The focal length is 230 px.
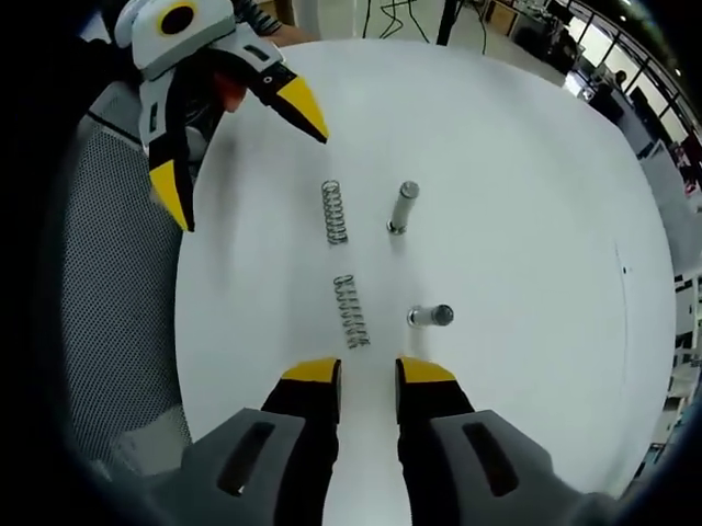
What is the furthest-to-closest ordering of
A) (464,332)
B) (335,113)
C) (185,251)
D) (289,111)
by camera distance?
(335,113)
(185,251)
(464,332)
(289,111)

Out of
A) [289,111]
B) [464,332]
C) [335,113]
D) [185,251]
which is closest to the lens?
[289,111]

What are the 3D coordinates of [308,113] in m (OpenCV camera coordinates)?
(-0.031, -0.092, 0.121)

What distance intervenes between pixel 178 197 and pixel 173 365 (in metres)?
0.181

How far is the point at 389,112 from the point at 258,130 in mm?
155

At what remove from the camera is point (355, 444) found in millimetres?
137

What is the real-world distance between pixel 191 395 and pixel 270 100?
251mm

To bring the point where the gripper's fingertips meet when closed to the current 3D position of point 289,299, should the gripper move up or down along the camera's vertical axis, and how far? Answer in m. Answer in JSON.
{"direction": "up", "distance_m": 0.033}

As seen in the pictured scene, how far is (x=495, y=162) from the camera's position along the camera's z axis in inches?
8.25

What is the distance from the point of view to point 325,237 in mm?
184

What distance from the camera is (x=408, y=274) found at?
175 mm

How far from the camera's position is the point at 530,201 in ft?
0.646

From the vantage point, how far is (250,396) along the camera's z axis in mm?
148

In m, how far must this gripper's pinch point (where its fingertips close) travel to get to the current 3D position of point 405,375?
0.046

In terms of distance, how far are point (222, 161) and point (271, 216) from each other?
0.359 ft

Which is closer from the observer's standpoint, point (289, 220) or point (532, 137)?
point (289, 220)

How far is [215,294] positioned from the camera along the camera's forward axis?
17.2 centimetres

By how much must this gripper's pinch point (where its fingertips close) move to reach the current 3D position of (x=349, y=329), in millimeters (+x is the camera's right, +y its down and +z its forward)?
(-11, -13, 38)

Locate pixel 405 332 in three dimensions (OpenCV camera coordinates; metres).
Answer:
(0.034, 0.052, 0.163)

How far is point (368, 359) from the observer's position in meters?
0.157

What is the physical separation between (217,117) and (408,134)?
25.3cm

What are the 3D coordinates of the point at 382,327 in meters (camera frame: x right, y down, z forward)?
(0.017, 0.048, 0.164)

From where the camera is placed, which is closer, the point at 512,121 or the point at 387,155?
the point at 387,155

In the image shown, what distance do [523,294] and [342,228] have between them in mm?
170

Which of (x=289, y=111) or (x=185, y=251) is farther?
(x=185, y=251)

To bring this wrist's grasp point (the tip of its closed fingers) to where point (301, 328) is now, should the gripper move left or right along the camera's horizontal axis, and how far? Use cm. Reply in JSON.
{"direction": "left", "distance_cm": 4.7}

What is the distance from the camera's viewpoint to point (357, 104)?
23.1 cm
